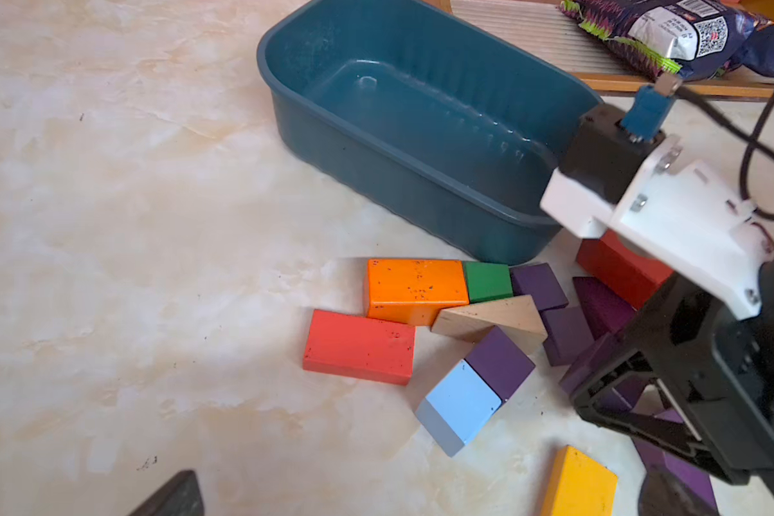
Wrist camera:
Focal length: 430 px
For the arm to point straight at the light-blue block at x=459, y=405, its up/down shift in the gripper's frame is 7.9cm down.
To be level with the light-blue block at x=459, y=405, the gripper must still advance 9.8cm.
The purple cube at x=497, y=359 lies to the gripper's right.
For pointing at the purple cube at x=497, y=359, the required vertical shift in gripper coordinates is down.
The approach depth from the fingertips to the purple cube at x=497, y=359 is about 12.2cm.
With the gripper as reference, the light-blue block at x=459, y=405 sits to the right.
